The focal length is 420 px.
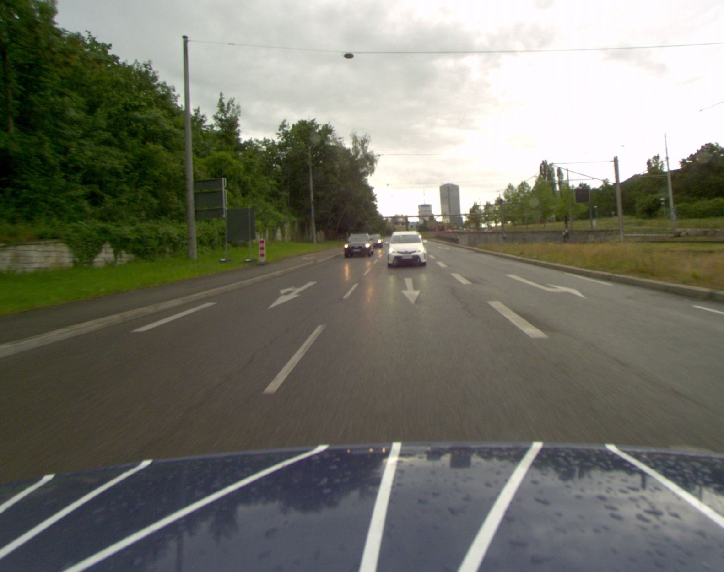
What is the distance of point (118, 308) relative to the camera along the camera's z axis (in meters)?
10.3

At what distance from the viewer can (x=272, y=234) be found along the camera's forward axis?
39521 mm

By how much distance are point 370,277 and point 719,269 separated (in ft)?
34.2

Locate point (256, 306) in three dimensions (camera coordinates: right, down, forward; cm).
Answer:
(-250, 44, 1050)

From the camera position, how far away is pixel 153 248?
2034 cm

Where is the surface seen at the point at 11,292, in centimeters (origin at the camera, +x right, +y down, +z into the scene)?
(-875, 8, 1140)

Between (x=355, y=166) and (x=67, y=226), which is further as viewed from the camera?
(x=355, y=166)

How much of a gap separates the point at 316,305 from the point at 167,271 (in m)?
9.47

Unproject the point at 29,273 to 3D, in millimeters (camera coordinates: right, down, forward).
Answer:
(-10652, -505, 14497)

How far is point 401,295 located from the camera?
10.9 metres

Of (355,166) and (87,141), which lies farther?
(355,166)

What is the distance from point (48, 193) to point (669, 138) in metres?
56.9

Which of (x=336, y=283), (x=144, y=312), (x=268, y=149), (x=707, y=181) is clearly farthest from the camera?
(x=707, y=181)

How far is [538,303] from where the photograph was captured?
9.15 m

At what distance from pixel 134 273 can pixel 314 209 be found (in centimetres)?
3393

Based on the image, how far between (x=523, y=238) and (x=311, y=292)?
64.9 m

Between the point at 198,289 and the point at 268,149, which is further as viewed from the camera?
the point at 268,149

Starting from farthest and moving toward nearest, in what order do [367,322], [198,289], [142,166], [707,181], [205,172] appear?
[707,181] > [205,172] > [142,166] > [198,289] > [367,322]

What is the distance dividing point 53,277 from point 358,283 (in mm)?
9537

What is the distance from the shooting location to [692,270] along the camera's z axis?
974 centimetres

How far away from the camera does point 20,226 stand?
50.0 feet

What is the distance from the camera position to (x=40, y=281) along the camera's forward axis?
1368 cm

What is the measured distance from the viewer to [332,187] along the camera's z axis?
162ft
